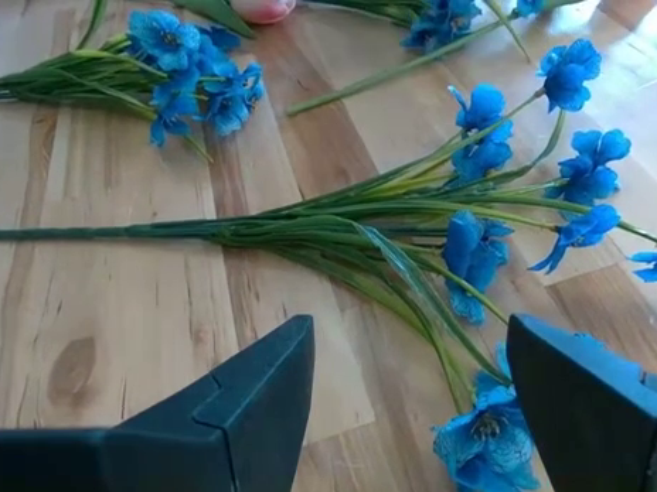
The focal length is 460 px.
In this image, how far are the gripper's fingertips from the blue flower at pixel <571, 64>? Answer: 6.3 inches.
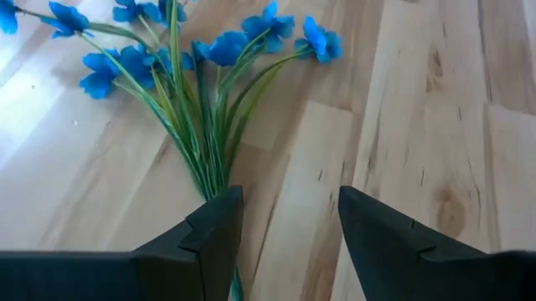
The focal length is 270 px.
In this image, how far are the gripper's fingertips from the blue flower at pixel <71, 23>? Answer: 7.7 inches.
